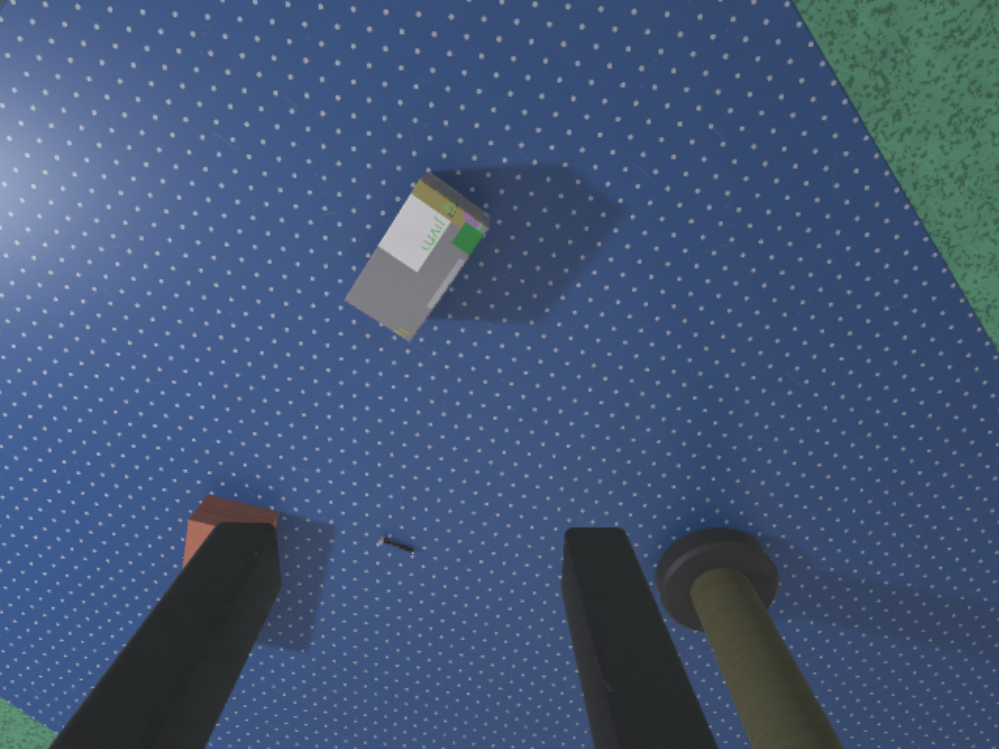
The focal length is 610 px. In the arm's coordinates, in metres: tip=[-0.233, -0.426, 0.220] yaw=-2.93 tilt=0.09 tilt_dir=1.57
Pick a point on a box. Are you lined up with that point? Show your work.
Box: pixel (419, 256)
Spot straight below the gripper: (467, 258)
Gap right in the picture ~ -0.025 m
Gap up in the picture ~ 0.011 m
Picture right, in the arm's axes = (cos(yaw), sin(yaw)) = (cos(-2.93), sin(-2.93)) = (-0.978, -0.210)
Picture up, in the arm's axes = (-sin(yaw), cos(yaw)) = (0.210, -0.978)
Move = gap right * picture right + gap up * picture up = -0.025 * (-0.978, -0.210) + 0.011 * (0.210, -0.978) = (0.027, -0.006) m
Goal = tip + move = (-0.233, -0.426) + (0.027, -0.006) = (-0.206, -0.432) m
Length of the move = sqrt(0.027**2 + (-0.006)**2) = 0.028 m
Lined up (within 0.02 m)? 0.028 >= 0.02, so no
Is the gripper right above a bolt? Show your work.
Bolt: pixel (394, 543)
Spot straight below the gripper: (467, 258)
Gap right in the picture ~ -0.055 m
Gap up in the picture ~ -0.227 m
Picture right, in the arm's axes = (cos(yaw), sin(yaw)) = (cos(-2.93), sin(-2.93)) = (-0.978, -0.210)
Picture up, in the arm's axes = (-sin(yaw), cos(yaw)) = (0.210, -0.978)
Move = gap right * picture right + gap up * picture up = -0.055 * (-0.978, -0.210) + (-0.227) * (0.210, -0.978) = (0.006, 0.234) m
Goal = tip + move = (-0.233, -0.426) + (0.006, 0.234) = (-0.227, -0.192) m
Length of the move = sqrt(0.006**2 + 0.234**2) = 0.234 m
Lined up (within 0.02 m)? 0.234 >= 0.02, so no
